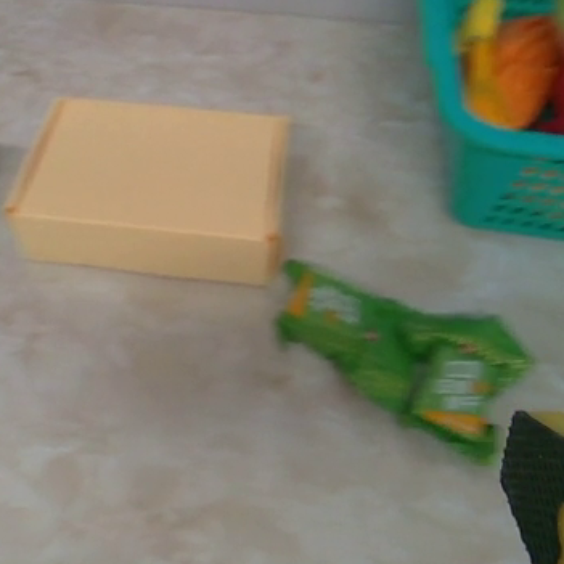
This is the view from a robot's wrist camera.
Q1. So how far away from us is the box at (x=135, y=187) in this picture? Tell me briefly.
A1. The box at (x=135, y=187) is at a depth of 36.2 cm.

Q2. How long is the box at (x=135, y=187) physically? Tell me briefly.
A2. Taking its longest dimension, the box at (x=135, y=187) measures about 15.0 cm.

